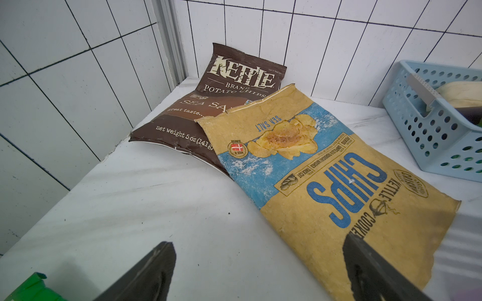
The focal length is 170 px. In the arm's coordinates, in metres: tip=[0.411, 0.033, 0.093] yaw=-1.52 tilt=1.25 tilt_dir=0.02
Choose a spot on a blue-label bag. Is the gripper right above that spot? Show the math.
Blue-label bag: at (325, 182)
Spot straight below the gripper: (242, 277)
Error right in the image: about 0.094 m
Error up in the image: about 0.083 m
Image right, in the arm's axes = (cos(yaw), sin(yaw)) = (cos(-1.52), sin(-1.52)) = (0.051, -0.999)
Image up, in the arm's axes = (-sin(yaw), cos(yaw)) = (0.999, 0.051)
Move = error right * image right + error up * image up = 0.094 * (0.051, -0.999) + 0.083 * (0.999, 0.051) = (0.088, -0.090) m
Target = tip + move = (0.411, 0.033) + (0.088, -0.090) = (0.499, -0.057) m
Distance to move = sqrt(0.088^2 + (-0.090)^2) = 0.126 m
Lined up (within 0.02 m)? 0.126 >= 0.02, so no
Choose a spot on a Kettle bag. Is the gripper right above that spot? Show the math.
Kettle bag: at (229, 104)
Spot straight below the gripper: (242, 277)
Error right in the image: about -0.029 m
Error up in the image: about 0.220 m
Image right, in the arm's axes = (cos(yaw), sin(yaw)) = (cos(-1.52), sin(-1.52)) = (0.051, -0.999)
Image up, in the arm's axes = (-sin(yaw), cos(yaw)) = (0.999, 0.051)
Move = error right * image right + error up * image up = -0.029 * (0.051, -0.999) + 0.220 * (0.999, 0.051) = (0.218, 0.040) m
Target = tip + move = (0.411, 0.033) + (0.218, 0.040) = (0.629, 0.073) m
Distance to move = sqrt(0.218^2 + 0.040^2) = 0.222 m
Lined up (within 0.02 m)? 0.222 >= 0.02, so no
